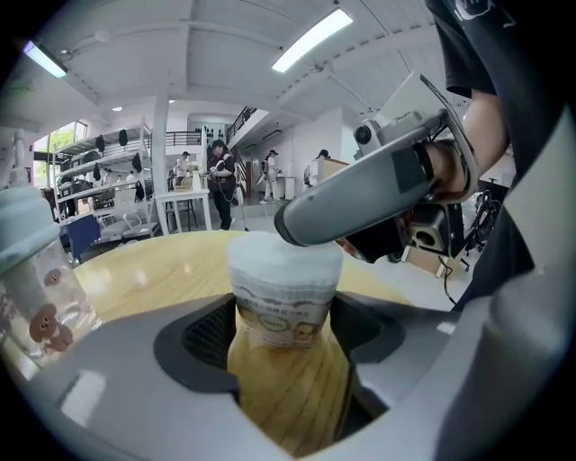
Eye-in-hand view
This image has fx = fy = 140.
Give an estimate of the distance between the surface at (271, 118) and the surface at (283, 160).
5.7 feet
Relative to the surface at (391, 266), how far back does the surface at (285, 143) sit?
10.5 feet
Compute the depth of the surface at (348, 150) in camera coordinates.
10.1 feet
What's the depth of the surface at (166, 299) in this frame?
0.4 feet
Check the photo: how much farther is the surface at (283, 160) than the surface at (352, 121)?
6.5 feet
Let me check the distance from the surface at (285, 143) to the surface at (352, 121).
8.2 feet
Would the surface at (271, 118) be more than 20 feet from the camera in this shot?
no
